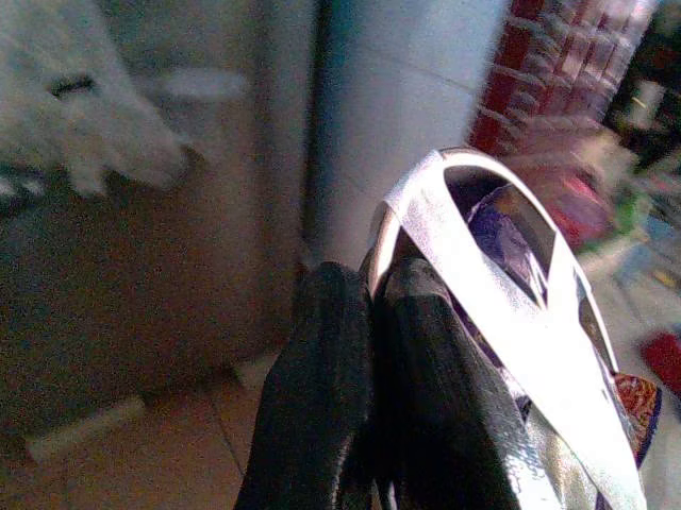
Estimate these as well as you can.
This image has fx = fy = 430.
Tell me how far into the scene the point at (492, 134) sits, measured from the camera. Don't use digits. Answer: forty-eight centimetres
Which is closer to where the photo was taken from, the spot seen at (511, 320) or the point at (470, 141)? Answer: the spot seen at (511, 320)
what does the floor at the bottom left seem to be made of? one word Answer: tile
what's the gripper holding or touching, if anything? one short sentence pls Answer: it seems to be touching the rim of a pale, rounded thing with wide bands across it.
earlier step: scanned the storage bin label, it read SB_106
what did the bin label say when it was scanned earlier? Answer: it said SB_106
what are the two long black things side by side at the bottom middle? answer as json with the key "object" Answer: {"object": "gripper fingers"}
